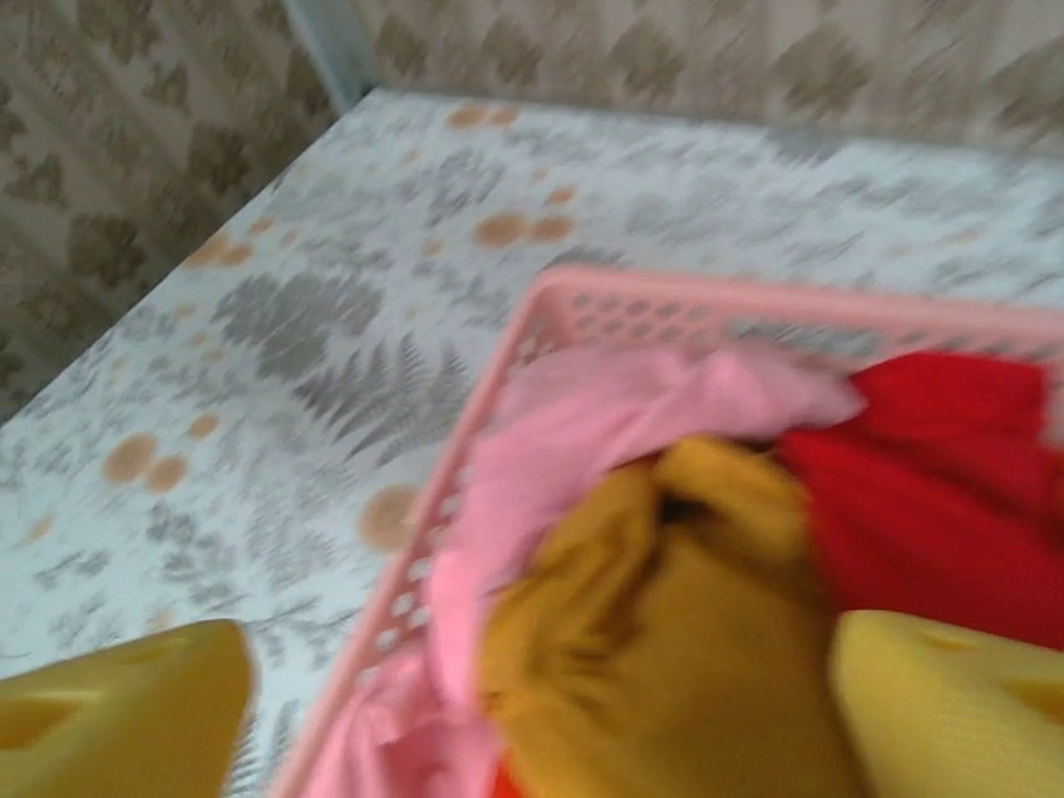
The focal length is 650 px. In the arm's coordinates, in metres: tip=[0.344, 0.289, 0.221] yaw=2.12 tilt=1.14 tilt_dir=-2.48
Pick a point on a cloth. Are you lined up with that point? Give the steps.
Cloth: at (652, 669)
Where the gripper would land if it went straight down: (628, 758)
Offset right in the image: about 0.009 m
Offset up in the image: about 0.020 m
Image right, in the arm's axes = (cos(yaw), sin(yaw)) = (cos(2.12), sin(2.12)) = (-0.522, 0.853)
Image up, in the arm's axes = (-sin(yaw), cos(yaw)) = (-0.853, -0.522)
Move = offset right * image right + offset up * image up = 0.009 * (-0.522, 0.853) + 0.020 * (-0.853, -0.522) = (-0.022, -0.003) m
Goal = tip + move = (0.344, 0.289) + (-0.022, -0.003) = (0.322, 0.286) m
Length of the move = sqrt((-0.022)^2 + (-0.003)^2) = 0.022 m
Lined up (within 0.02 m)? 0.022 >= 0.02, so no
